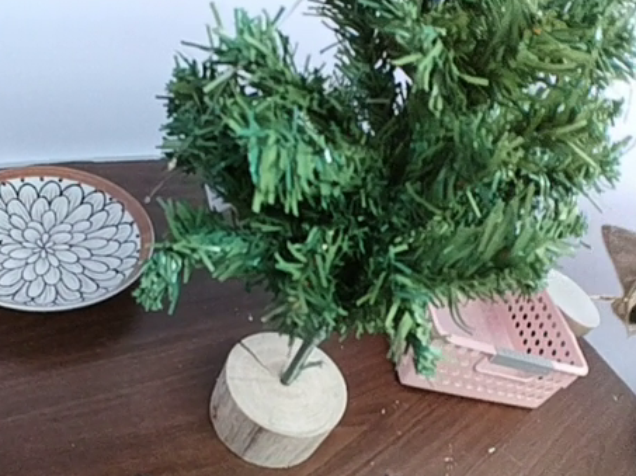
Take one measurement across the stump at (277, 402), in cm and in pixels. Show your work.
Physical span: about 9.0 cm
Edges: (218, 375), (334, 429)
Apparent span = sqrt((334 - 218)^2 + (429 - 375)^2) = 128 px
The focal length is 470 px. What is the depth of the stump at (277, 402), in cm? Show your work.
Depth = focal length * physical span / apparent span = 470 * 9.0 / 128 = 33.0 cm
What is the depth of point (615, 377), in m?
0.57
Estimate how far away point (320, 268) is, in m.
0.18
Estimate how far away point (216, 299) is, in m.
0.45
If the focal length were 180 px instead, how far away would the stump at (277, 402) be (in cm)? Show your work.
Depth = focal length * physical span / apparent span = 180 * 9.0 / 128 = 12.7 cm
